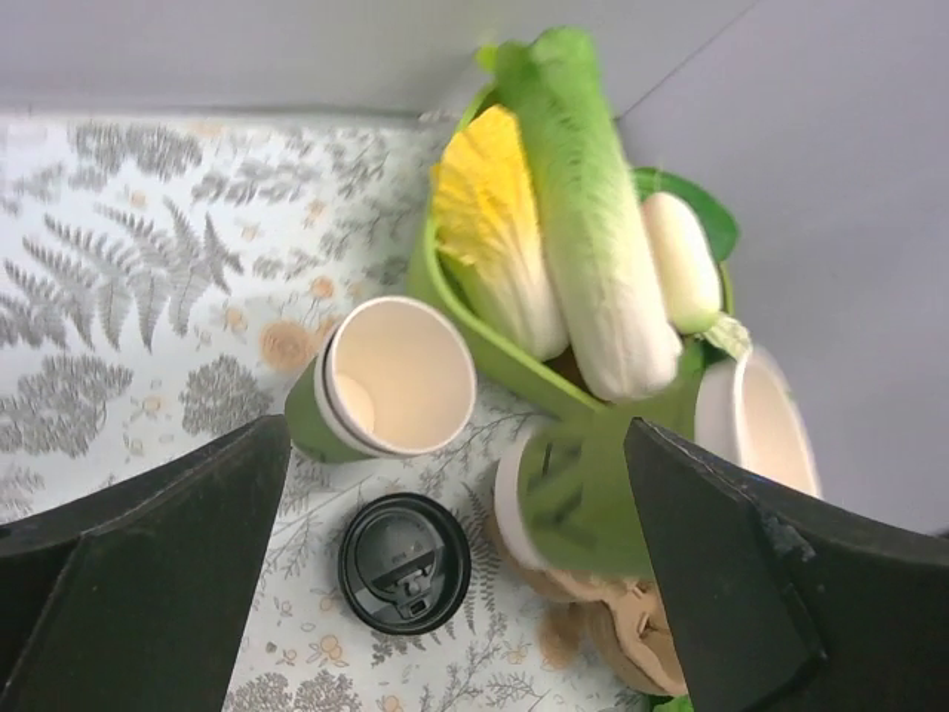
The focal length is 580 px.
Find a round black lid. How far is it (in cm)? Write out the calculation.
Location: (404, 552)
Endpoints: (404, 494), (404, 634)
Apparent span = 634 − 494 = 140 px
True span ≈ 9.0 cm
Distance = focal length × true span / apparent span = 580 × 9.0 / 140 = 37.3 cm
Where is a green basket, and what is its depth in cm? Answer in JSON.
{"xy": [501, 362], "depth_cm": 45.1}
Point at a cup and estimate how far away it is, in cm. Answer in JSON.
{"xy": [387, 389], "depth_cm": 39.2}
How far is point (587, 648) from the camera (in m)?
0.483
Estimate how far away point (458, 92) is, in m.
0.575
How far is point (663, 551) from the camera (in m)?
0.124
